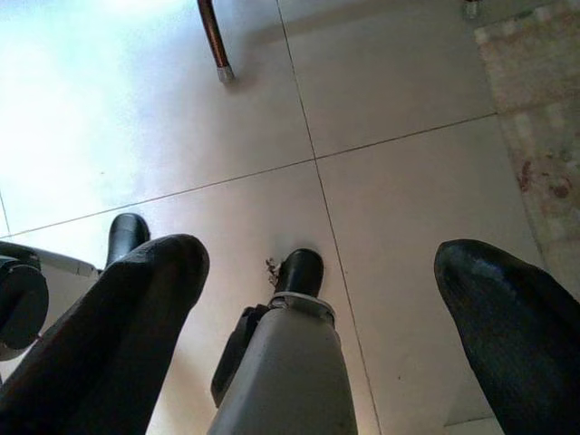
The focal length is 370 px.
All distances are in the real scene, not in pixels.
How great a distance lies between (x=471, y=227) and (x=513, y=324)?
60.8cm

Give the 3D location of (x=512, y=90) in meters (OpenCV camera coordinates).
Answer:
(0.376, -0.211, 0.615)

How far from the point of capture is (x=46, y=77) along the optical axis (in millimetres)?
656

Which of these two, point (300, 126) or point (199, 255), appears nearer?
point (199, 255)

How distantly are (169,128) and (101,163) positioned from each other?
0.14 m

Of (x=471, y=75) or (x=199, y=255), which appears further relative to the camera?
(x=471, y=75)

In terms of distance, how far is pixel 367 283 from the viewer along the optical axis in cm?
62.3

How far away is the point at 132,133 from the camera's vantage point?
0.64m

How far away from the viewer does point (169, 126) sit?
25.11 inches

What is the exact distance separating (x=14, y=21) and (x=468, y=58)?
2.650 ft

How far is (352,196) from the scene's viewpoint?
2.039ft

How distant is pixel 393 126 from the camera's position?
2.024 feet

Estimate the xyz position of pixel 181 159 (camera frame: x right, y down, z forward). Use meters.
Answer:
(-0.190, -0.095, 0.637)

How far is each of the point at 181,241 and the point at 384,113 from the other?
1.912 feet

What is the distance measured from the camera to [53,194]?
657 millimetres

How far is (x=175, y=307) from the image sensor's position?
84mm

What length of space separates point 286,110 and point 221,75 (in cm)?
12.6

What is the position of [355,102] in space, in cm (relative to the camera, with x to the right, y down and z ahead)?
(11.1, -18.9, 61.9)

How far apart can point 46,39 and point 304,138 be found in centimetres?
49.9

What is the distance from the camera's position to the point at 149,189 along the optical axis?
2.104 ft
